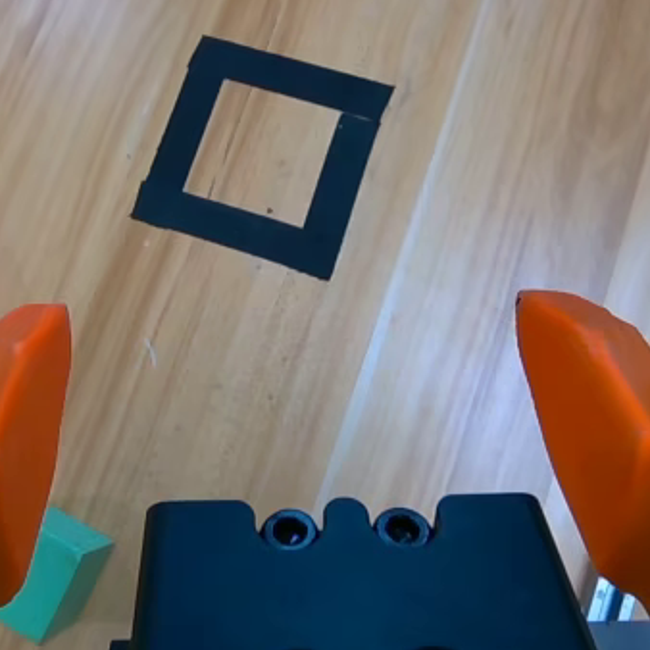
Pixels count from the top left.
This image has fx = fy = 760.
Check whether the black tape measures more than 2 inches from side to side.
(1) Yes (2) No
1
